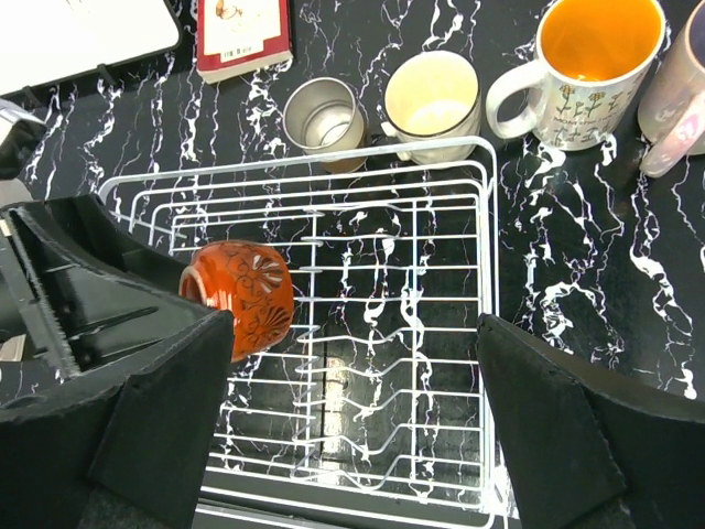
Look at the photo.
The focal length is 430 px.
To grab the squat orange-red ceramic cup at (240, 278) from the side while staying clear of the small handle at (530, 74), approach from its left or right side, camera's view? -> Left.
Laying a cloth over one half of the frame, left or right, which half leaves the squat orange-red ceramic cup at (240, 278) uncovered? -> Right.
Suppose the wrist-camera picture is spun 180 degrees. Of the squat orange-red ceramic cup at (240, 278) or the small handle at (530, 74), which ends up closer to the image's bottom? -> The small handle.
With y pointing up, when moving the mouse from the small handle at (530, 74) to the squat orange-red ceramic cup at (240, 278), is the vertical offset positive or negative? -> Negative.
